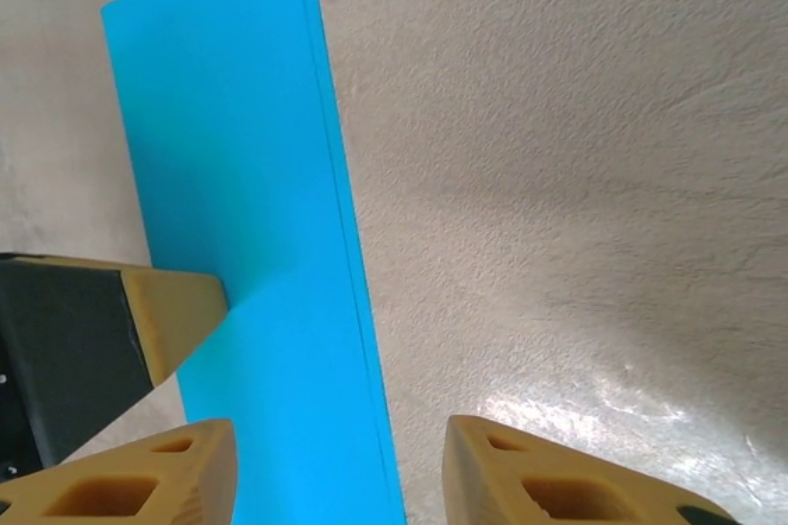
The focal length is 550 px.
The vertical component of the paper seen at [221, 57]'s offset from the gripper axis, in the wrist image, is 2 inches up.
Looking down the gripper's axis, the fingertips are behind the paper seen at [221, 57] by 4 inches.
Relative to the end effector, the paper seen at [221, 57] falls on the left.
